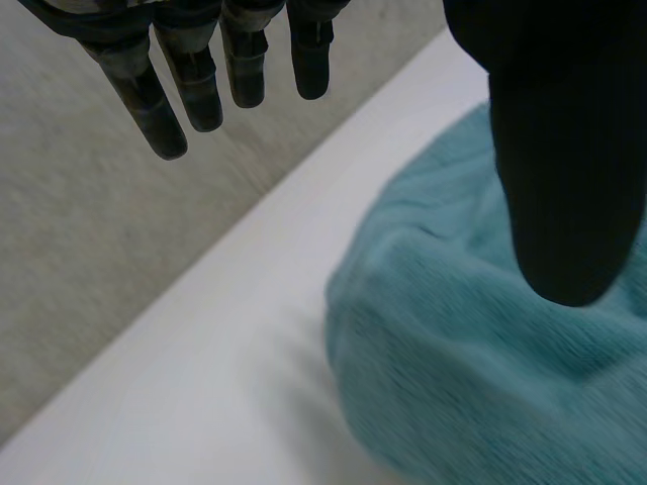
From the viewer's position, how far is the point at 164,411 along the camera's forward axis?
0.390 meters

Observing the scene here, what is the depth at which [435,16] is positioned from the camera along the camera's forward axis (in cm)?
83.8

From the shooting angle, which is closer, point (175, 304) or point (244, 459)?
point (244, 459)

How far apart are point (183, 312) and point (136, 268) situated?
125mm

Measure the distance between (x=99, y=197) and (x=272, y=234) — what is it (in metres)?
0.249

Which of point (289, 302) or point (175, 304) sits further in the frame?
point (175, 304)

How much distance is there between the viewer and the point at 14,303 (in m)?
0.522

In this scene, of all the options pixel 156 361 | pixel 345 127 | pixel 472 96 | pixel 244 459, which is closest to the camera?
pixel 244 459

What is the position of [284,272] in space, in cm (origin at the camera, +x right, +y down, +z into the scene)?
(-4.8, 3.2, 47.4)

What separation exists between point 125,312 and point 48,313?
0.321 feet

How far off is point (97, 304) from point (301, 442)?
432mm

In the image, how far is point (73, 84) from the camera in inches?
20.43

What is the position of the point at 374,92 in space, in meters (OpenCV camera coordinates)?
(0.098, -0.302, 0.779)

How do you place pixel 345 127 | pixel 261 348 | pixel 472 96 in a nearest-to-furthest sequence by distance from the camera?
pixel 261 348
pixel 472 96
pixel 345 127

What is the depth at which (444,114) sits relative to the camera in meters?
0.565

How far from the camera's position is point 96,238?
0.562 m

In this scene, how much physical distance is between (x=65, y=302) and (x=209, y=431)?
35.3cm

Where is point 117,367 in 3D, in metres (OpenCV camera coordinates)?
(-0.273, 0.161, 0.521)

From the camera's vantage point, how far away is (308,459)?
270 mm

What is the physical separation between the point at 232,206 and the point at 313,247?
237mm

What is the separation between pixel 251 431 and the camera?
0.314m

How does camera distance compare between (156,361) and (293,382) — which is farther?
(156,361)

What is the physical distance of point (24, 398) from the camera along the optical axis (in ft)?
1.784
